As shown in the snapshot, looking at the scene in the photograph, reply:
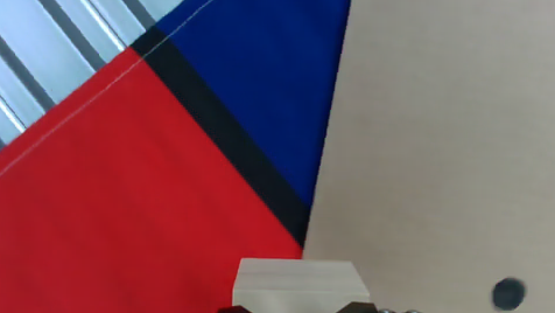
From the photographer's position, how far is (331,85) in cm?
32.3

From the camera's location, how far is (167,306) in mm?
328

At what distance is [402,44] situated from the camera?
32.2 centimetres

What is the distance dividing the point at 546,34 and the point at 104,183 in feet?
0.937

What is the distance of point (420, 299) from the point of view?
32.7cm

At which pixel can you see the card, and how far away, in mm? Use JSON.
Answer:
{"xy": [505, 112], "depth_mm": 323}

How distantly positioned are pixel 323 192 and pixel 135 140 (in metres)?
0.119

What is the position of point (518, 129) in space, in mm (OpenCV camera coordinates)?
(150, -17, 324)

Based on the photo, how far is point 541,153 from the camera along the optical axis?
32.4cm

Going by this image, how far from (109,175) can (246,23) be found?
4.88 inches

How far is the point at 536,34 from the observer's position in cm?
32.2

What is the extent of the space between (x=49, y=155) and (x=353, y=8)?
204mm

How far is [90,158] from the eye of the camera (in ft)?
1.064

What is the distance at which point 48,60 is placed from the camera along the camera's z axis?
32.2 cm

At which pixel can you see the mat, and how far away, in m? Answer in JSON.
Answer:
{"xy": [97, 206], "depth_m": 0.325}

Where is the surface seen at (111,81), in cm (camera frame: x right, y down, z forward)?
(-9.9, -4.5, 32.3)
